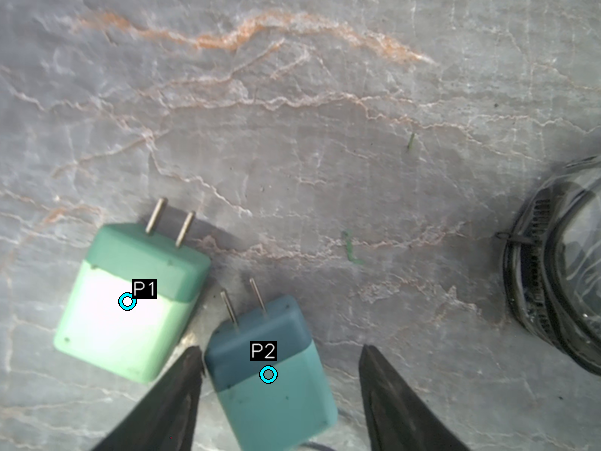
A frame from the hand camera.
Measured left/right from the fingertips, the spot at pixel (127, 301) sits 2 inches left.
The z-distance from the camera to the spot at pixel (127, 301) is 4 inches.
